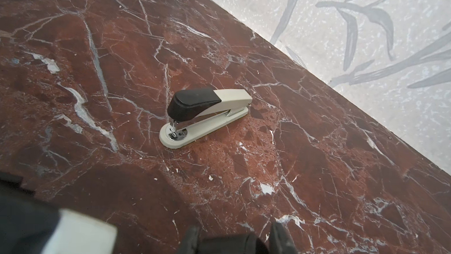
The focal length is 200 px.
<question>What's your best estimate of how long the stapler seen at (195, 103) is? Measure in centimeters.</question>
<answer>13.1 cm</answer>
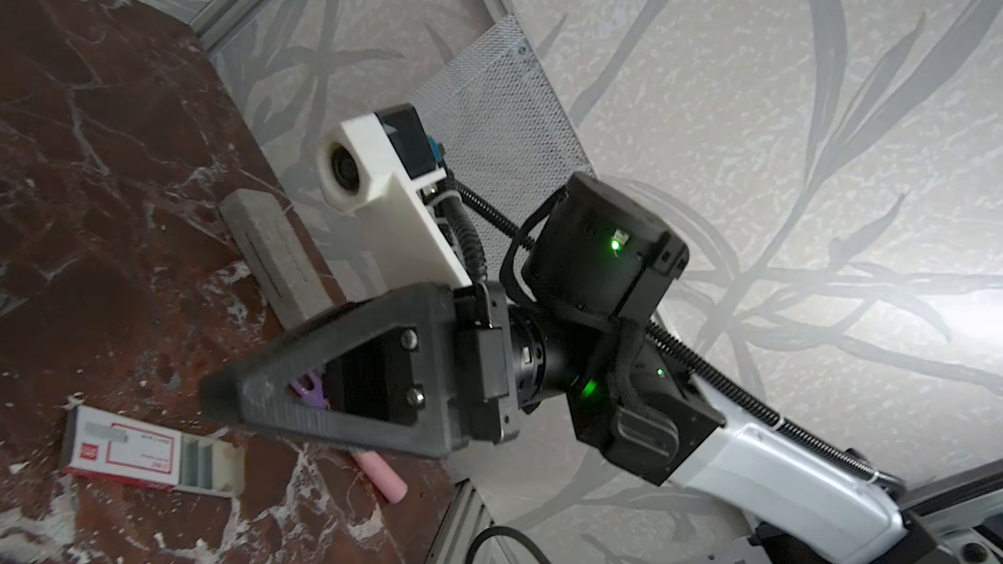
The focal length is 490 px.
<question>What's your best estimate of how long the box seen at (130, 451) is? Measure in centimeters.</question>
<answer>12.3 cm</answer>
